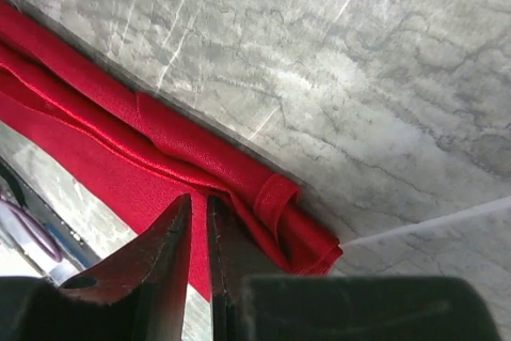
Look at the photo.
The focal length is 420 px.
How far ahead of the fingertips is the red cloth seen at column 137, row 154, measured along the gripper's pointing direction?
Approximately 1.6 cm
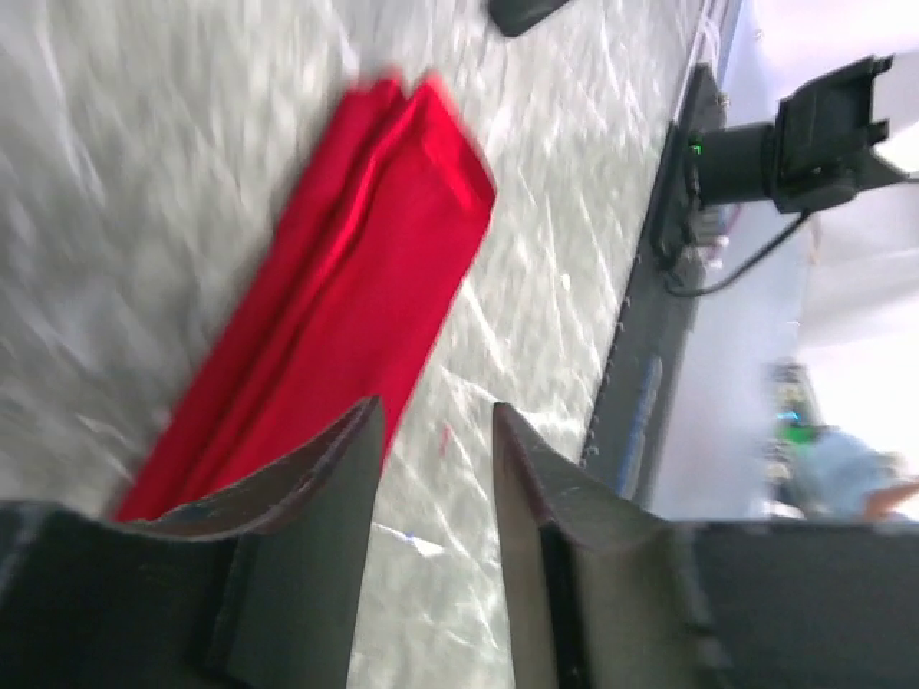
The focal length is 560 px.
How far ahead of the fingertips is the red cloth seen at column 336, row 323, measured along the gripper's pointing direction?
Approximately 5.6 cm
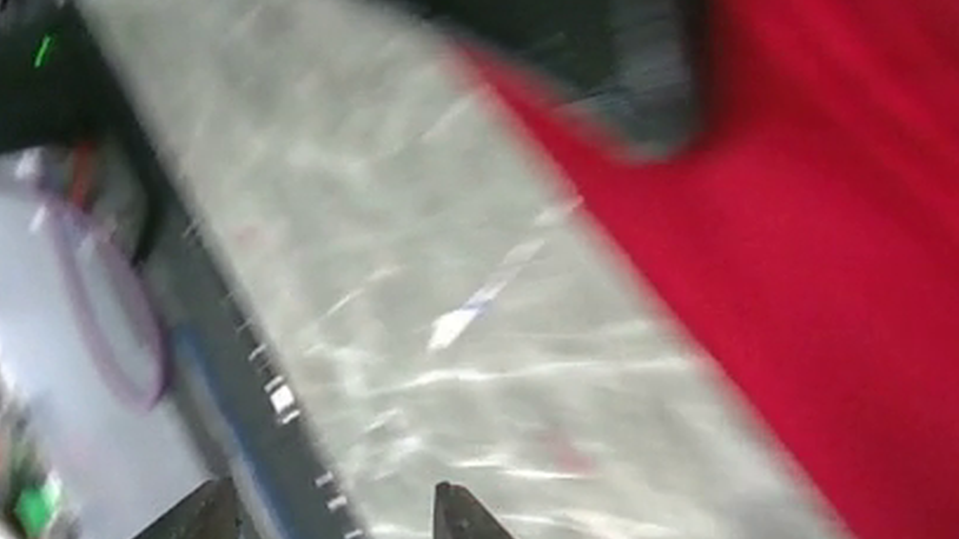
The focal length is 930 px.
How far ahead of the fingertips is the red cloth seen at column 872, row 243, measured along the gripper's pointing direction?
Approximately 3.5 cm
